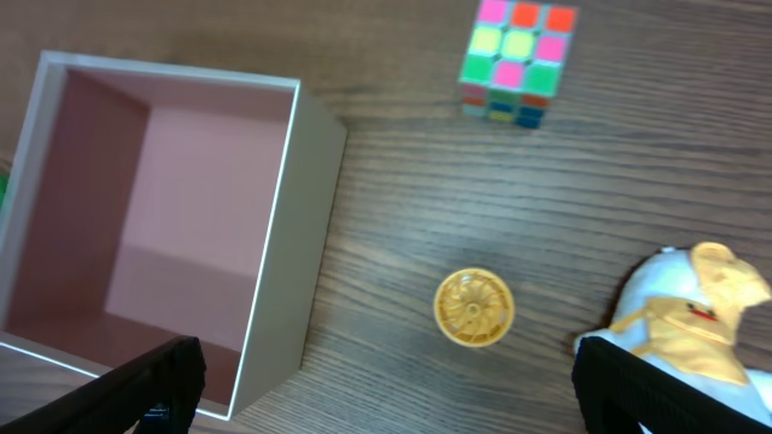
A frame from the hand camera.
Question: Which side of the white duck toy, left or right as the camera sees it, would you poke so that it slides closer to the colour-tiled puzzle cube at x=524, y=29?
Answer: right

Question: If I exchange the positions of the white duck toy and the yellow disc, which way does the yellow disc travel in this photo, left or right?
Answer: right

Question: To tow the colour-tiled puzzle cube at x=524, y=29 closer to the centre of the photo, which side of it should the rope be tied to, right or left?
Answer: left

